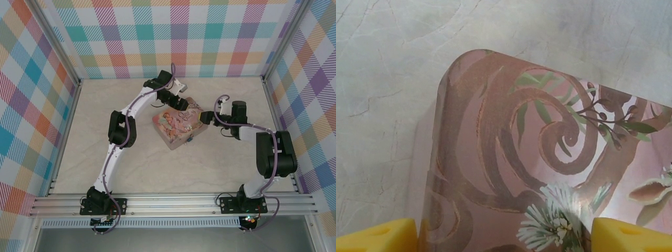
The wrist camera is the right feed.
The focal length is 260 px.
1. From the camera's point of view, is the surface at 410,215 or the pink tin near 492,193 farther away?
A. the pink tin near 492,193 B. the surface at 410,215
B. the surface at 410,215
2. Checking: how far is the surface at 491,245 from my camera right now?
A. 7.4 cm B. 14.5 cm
A. 7.4 cm
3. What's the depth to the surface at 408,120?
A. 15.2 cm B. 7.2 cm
A. 15.2 cm
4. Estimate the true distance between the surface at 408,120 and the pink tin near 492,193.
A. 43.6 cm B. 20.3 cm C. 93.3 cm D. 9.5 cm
D. 9.5 cm
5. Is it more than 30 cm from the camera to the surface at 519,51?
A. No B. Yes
A. No
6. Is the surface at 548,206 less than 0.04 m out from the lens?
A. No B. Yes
A. No
